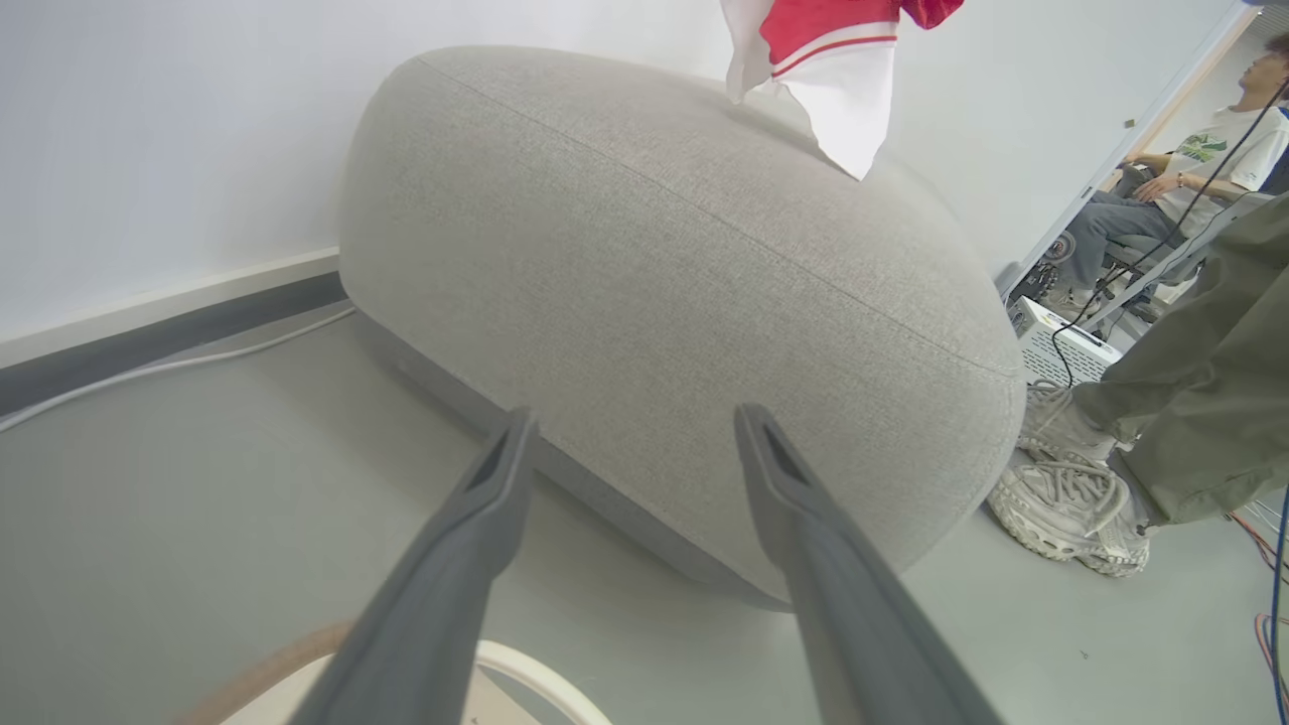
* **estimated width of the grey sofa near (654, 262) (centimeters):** 36.9
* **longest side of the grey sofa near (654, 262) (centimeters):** 52.2
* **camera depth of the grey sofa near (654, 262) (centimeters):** 31.5
